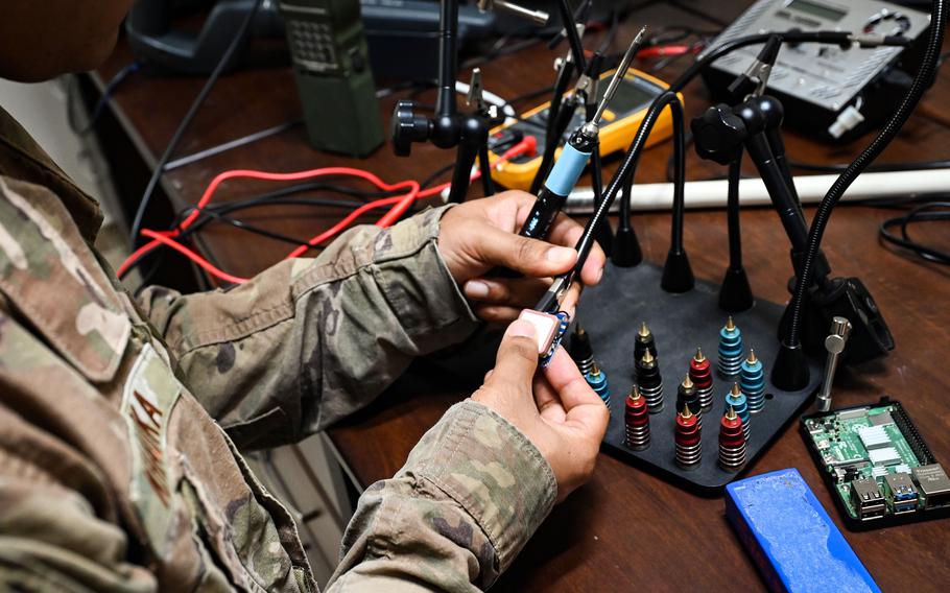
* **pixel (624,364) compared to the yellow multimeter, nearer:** Pixel (624,364).
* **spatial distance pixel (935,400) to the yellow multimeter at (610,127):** 365 mm.
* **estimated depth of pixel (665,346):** 867 mm.
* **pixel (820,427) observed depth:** 802 mm.
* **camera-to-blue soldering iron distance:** 824 mm.
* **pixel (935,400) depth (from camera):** 814 mm.
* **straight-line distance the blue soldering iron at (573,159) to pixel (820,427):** 214 mm.
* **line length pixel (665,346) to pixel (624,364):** 30 mm.
